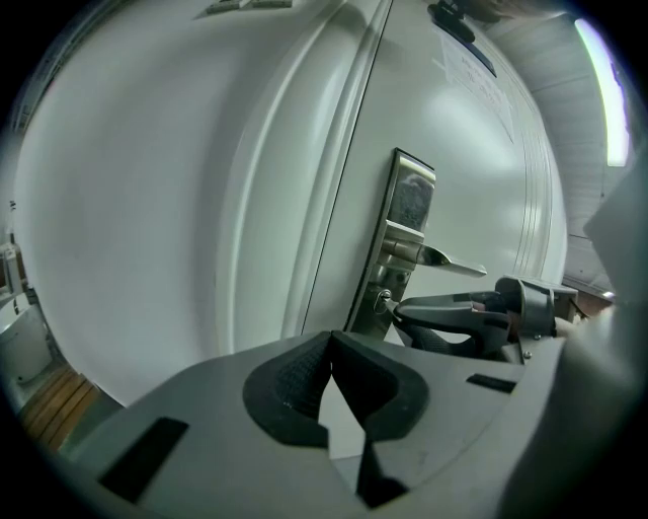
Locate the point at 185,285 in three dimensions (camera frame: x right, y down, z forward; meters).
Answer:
(-0.183, 0.035, 0.154)

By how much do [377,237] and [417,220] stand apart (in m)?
0.062

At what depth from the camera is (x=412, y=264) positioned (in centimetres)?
19.0

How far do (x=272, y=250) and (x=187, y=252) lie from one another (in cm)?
11.0

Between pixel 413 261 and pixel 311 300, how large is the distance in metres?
0.143

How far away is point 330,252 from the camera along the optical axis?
0.601 feet

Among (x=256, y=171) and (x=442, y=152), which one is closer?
(x=256, y=171)

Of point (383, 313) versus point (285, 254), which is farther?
point (383, 313)

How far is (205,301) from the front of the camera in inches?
6.14

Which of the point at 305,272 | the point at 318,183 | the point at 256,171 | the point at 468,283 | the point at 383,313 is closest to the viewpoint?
the point at 256,171

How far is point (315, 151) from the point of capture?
145mm

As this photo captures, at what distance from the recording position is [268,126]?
0.116 meters

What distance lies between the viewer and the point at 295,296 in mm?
184

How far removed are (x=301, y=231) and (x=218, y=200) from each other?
9.4 cm

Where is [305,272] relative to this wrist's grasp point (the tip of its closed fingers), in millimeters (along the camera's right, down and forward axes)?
(-35, -37, 70)

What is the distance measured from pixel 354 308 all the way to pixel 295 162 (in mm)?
191

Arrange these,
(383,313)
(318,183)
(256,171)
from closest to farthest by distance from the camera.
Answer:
(256,171)
(318,183)
(383,313)

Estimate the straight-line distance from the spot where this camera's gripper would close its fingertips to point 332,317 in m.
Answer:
0.098

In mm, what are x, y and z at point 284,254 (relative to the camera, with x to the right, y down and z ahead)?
(-48, -4, 163)

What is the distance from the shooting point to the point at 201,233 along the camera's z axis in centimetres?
14.0

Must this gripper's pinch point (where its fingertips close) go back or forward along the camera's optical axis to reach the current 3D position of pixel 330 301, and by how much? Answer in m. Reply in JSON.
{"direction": "forward", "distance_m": 0.088}

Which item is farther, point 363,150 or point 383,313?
point 383,313

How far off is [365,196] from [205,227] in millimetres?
187

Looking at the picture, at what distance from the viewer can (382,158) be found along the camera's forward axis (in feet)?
0.546

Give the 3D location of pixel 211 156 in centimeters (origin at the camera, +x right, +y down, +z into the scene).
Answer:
(-12.8, -11.2, 12.5)

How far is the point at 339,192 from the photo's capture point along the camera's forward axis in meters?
0.169

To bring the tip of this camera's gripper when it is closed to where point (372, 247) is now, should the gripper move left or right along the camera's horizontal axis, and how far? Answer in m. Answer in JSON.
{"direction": "right", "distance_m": 0.049}
